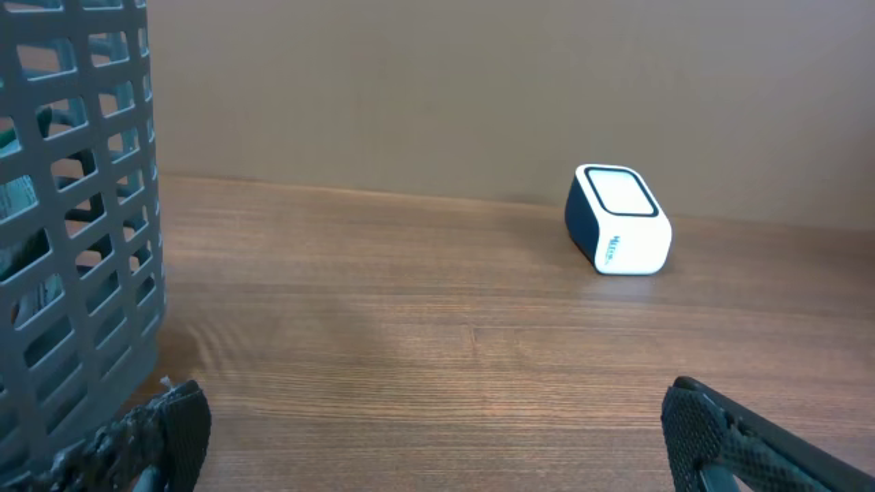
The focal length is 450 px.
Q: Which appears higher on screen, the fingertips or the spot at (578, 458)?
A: The fingertips are higher in the photo.
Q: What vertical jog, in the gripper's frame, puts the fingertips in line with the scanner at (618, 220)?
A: For the arm to point straight at the scanner at (618, 220), its up/down shift in gripper coordinates is 11.2 centimeters down.
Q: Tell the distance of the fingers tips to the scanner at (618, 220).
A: From the fingertips, the distance to the scanner at (618, 220) comes to 43.2 centimeters.
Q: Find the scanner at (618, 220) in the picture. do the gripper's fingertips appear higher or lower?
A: The gripper's fingertips are lower in the picture.
